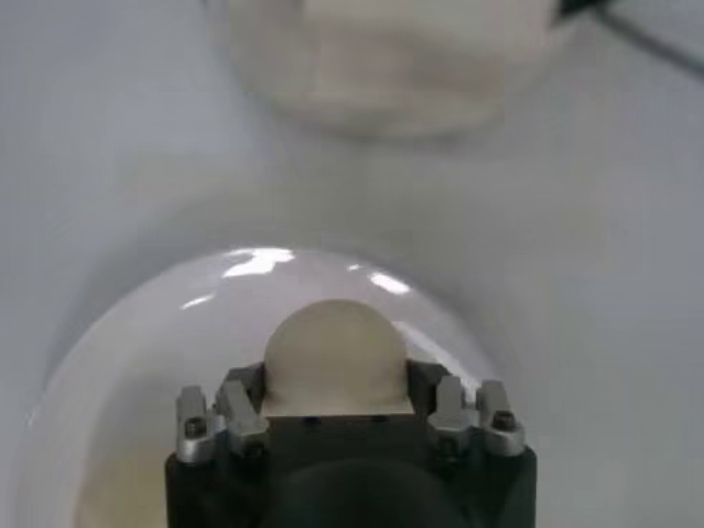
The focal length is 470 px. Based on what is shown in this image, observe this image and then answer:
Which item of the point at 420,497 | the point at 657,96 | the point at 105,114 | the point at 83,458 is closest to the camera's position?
the point at 420,497

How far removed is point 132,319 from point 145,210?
0.081 meters

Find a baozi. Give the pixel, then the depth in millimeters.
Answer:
[334, 356], 224 millimeters

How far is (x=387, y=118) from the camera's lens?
1.125 ft

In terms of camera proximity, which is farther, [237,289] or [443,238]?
[443,238]

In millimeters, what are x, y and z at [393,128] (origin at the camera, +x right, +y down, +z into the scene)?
(29, -97, 344)

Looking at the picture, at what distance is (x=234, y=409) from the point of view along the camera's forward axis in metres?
0.162

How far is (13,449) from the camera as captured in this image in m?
0.290

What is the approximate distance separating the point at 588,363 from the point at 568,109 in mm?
191

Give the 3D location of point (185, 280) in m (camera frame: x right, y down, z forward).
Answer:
(-0.105, 0.010, 0.291)

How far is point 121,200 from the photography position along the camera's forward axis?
321mm

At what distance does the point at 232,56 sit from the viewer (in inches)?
13.59

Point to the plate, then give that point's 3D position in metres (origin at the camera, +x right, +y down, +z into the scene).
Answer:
[105, 388], at (-0.154, 0.078, 0.284)

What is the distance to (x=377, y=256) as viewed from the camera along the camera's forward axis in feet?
1.108

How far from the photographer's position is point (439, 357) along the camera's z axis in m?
0.313

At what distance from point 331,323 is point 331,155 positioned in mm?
158

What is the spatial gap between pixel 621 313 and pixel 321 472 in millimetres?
300

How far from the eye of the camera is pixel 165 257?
31.9cm

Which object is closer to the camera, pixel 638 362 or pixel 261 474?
pixel 261 474
